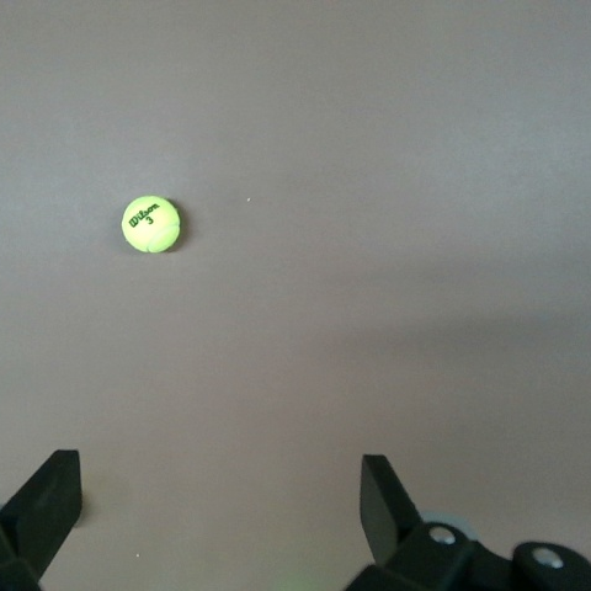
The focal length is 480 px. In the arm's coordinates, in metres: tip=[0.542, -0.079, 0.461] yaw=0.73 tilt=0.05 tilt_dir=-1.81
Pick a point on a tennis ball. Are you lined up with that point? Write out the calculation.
Tennis ball: at (150, 222)
Going straight down, the gripper lands at: (257, 307)
Error right in the picture ≈ -0.121 m
Error up in the picture ≈ 0.111 m
Picture right, in the arm's axes = (cos(yaw), sin(yaw)) = (cos(0.73), sin(0.73)) = (0.745, 0.667)
Picture up, in the arm's axes = (-sin(yaw), cos(yaw)) = (-0.667, 0.745)
Move = error right · picture right + error up · picture up = -0.121 · (0.745, 0.667) + 0.111 · (-0.667, 0.745) = (-0.164, 0.002) m
New position = tip + move = (0.542, -0.079) + (-0.164, 0.002) = (0.378, -0.077) m
Length of the move = √((-0.164)² + 0.002²) = 0.164 m
Lined up (within 0.02 m)? 0.164 ≥ 0.02, so no
